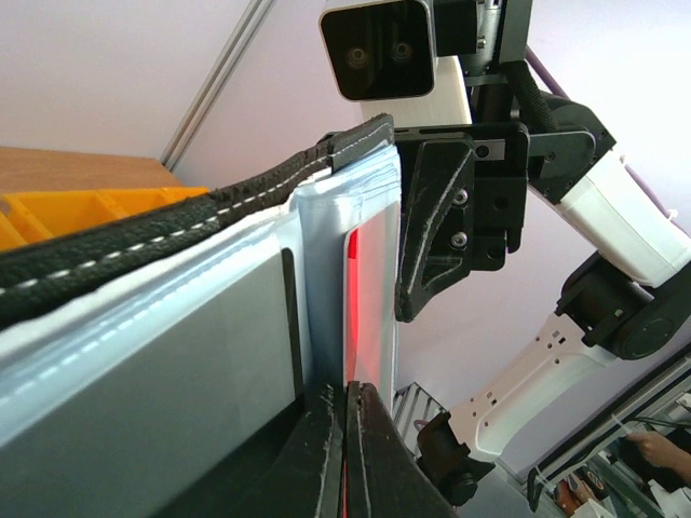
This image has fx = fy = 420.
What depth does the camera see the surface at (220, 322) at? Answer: ~6.4 centimeters
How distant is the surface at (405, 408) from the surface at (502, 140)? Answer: ~67.4 centimeters
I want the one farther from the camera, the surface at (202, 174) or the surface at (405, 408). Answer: the surface at (202, 174)
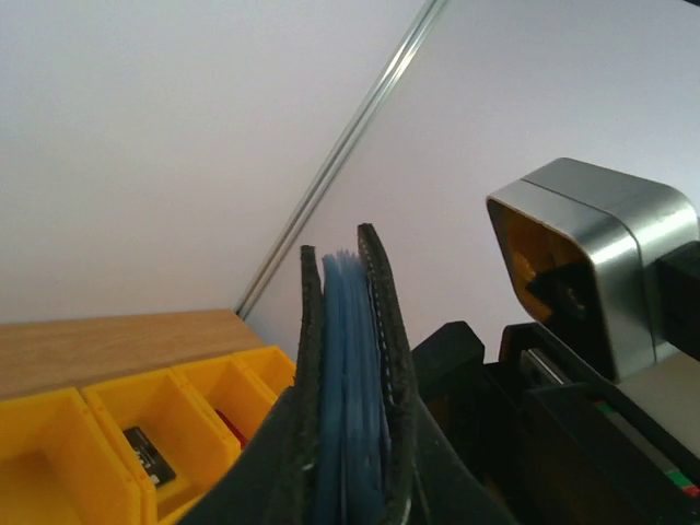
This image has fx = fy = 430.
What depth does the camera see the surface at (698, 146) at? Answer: ~63.5 centimeters
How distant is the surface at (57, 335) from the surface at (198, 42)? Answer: ~45.0 centimeters
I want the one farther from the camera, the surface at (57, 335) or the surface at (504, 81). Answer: the surface at (504, 81)
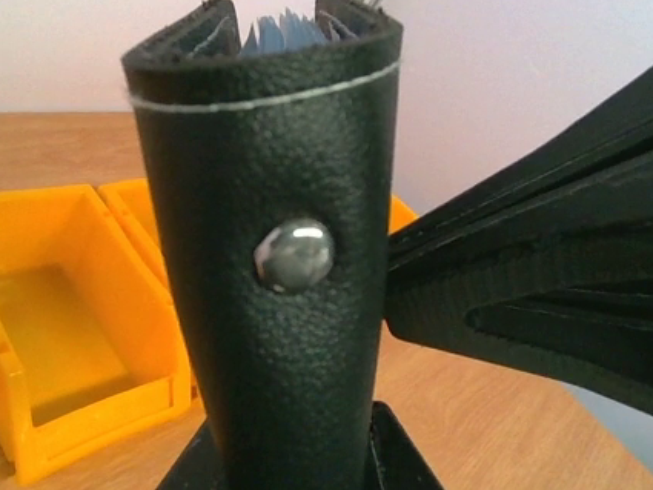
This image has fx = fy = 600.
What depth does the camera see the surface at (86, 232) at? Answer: ~44.4 centimeters
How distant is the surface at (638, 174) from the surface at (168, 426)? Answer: ~40.6 centimeters
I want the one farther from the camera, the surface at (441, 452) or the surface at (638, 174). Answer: the surface at (441, 452)
